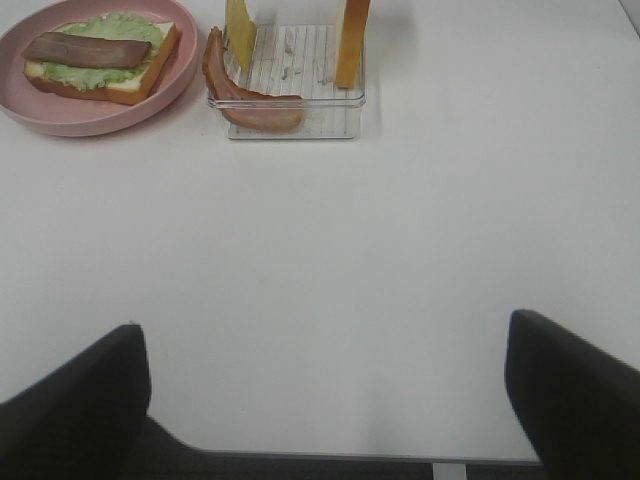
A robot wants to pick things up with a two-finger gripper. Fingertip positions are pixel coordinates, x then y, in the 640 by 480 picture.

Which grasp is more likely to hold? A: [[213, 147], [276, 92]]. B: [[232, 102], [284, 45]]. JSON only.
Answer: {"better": "A", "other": "finger_hits_object"}

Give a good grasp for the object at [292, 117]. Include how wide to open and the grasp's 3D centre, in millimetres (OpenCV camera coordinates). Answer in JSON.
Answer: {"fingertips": [[213, 148], [272, 86]], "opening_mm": 85, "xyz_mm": [-65, -91, 429]}

